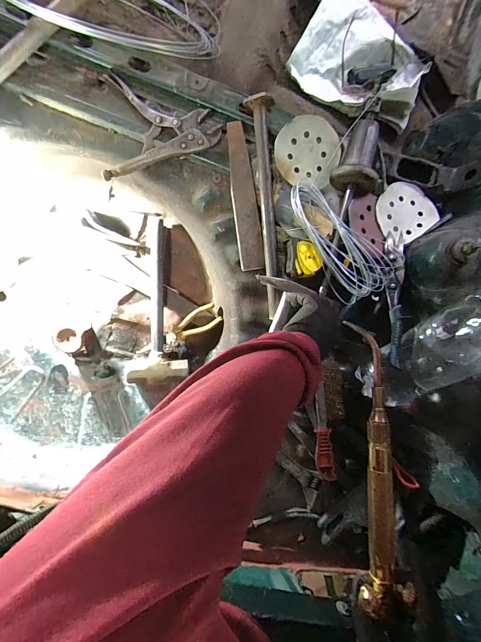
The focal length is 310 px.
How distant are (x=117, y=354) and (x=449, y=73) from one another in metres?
1.222

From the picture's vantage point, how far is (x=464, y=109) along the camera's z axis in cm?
71.1

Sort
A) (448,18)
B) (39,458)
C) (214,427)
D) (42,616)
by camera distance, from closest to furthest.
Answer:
1. (42,616)
2. (214,427)
3. (39,458)
4. (448,18)

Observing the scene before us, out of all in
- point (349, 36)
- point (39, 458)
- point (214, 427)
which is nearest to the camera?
point (214, 427)

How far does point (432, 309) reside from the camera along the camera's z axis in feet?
1.701

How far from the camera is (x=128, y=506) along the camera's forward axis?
153 millimetres

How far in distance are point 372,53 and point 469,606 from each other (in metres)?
1.202

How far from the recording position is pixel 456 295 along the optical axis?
1.679ft

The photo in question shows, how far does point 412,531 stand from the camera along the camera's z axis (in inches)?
22.35

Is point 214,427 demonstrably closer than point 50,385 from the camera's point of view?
Yes

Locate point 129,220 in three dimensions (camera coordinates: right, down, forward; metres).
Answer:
(-0.241, -0.217, 0.670)

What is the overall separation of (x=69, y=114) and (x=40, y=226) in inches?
9.54

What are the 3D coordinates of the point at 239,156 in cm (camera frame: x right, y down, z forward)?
(-0.2, -28.6, 53.8)

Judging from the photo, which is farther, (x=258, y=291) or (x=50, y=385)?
(x=50, y=385)

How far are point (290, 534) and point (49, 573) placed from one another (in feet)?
2.023

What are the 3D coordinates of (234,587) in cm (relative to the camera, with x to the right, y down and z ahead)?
(-0.8, 31.7, 36.9)

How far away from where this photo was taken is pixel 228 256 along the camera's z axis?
567mm

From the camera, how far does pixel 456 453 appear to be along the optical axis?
52.6 centimetres

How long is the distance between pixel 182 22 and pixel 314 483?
114.9 centimetres

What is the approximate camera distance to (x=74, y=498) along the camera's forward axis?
16.8 centimetres

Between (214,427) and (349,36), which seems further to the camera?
(349,36)

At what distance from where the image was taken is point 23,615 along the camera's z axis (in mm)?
114

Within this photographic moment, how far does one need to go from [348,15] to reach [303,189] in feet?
2.179
